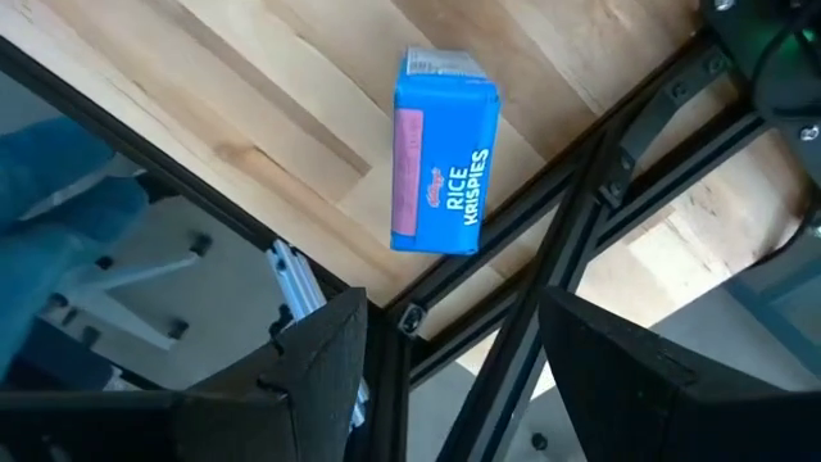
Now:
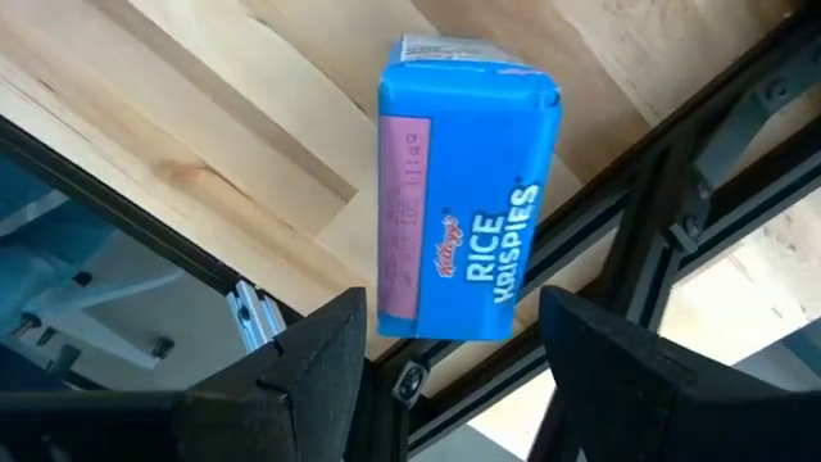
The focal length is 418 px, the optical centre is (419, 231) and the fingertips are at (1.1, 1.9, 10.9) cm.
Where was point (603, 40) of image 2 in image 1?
[558, 52]
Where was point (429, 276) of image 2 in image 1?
[423, 206]
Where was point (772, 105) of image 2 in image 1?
[678, 101]
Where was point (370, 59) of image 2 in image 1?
[381, 65]
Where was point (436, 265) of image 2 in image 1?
[427, 199]
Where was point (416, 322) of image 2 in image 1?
[415, 237]
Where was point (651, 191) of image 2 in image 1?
[589, 166]
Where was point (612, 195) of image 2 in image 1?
[564, 172]
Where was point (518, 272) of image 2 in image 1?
[480, 205]
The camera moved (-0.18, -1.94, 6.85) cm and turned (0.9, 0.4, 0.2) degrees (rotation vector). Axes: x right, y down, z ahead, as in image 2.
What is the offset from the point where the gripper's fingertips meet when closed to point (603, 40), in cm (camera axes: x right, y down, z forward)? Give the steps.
Match in image 1: (558, 52)
Lens distortion: small
With the camera's turn undone = (558, 52) rotated by (-0.9, -0.4, -0.2) degrees = (553, 60)
Parallax in x = 553 - 603 = -50 px
Pixels from centre = 553 - 419 = 134 px
Depth = (focal length · move right - pixels from centre · move ahead) / parallax = (418 · (-0.18) - 134 · 6.85) / (-50) = (-75.24 - 917.9) / (-50) = -993.14 / (-50) = 19.9 cm
Right of the camera ≈ 8.9 cm
Down from the camera ≈ -9.2 cm
From the fingertips = (right, down, depth) - fingertips = (8.9, -9.2, 19.9) - (1.1, 1.9, 10.9) = (7.8, -11.1, 9.0) cm
If I closed now, would that point be between the fingertips? no
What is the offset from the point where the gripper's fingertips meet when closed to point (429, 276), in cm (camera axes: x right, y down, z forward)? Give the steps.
Match in image 1: (423, 206)
Lens distortion: small
With the camera's turn undone = (423, 206) rotated by (-0.9, -0.4, -0.2) degrees = (420, 213)
Parallax in y = 213 - 276 = -63 px
Pixels from centre = 213 - 231 = -18 px
Depth = (focal length · move down - pixels from centre · move ahead) / parallax = (418 · (-1.94) - (-18) · 6.85) / (-63) = (-810.92 - (-123.3)) / (-63) = -687.62 / (-63) = 10.9 cm
Right of the camera = (x - centre x) · depth / focal length = (429 - 419) · 10.9 / 418 = 0.3 cm
Down from the camera = (y - centre y) · depth / focal length = (276 - 231) · 10.9 / 418 = 1.2 cm
From the fingertips = (right, down, depth) - fingertips = (0.3, 1.2, 10.9) - (1.1, 1.9, 10.9) = (-0.8, -0.7, 0.0) cm
If I closed now, would that point be between the fingertips? yes
